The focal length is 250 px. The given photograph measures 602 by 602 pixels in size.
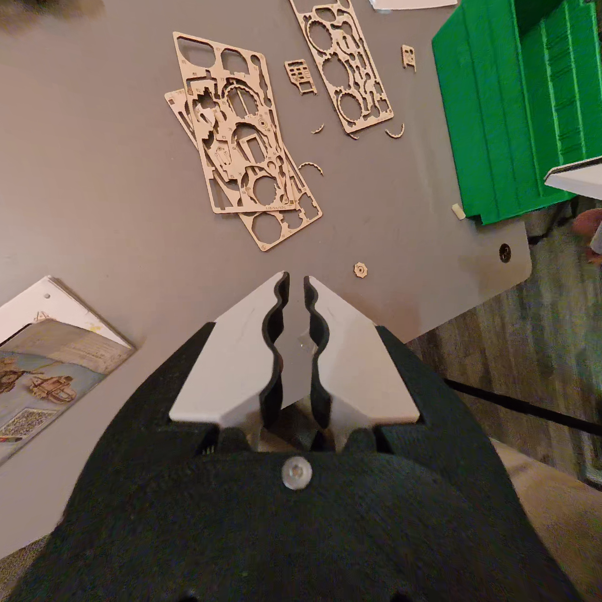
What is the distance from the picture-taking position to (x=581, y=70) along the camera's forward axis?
1.257 feet

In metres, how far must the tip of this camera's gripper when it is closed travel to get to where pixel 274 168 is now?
0.182

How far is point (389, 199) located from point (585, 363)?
281.0cm

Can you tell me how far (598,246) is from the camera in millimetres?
165

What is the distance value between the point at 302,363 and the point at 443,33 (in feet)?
1.628

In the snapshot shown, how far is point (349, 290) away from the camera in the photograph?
1.054ft

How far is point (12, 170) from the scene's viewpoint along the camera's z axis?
7.73 inches

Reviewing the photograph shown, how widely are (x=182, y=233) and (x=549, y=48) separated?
2.077ft

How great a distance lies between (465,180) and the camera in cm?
38.9

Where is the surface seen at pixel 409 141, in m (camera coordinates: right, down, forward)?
(0.155, -0.228, 0.360)

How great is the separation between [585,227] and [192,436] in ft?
0.865

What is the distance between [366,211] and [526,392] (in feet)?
6.976

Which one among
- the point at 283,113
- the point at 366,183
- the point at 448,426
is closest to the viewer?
the point at 448,426

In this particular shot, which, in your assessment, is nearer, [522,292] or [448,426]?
[448,426]

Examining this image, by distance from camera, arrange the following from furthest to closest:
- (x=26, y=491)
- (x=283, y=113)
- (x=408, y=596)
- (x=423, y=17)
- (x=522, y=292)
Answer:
(x=522, y=292)
(x=423, y=17)
(x=283, y=113)
(x=26, y=491)
(x=408, y=596)

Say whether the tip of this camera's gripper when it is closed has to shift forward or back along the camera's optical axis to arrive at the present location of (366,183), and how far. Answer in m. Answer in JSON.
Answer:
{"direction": "forward", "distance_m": 0.178}

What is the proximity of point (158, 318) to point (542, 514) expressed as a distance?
15.46 inches

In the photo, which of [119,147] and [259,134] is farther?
[259,134]

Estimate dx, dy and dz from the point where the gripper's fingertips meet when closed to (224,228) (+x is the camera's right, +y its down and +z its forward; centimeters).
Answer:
(-7.9, -6.0, 10.7)

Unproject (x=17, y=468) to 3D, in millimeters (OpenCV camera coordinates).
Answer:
(-222, 131, 198)

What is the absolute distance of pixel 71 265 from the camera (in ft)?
0.692

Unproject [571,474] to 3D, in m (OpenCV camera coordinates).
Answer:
(2.085, 1.341, 1.948)

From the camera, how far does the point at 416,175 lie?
0.365m

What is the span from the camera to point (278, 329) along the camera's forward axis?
0.321 ft

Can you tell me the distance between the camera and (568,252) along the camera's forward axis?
1903mm

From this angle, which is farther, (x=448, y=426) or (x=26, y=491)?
(x=26, y=491)

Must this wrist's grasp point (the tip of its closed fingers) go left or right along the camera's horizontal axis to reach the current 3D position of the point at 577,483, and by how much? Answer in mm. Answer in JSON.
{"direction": "right", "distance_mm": 288}
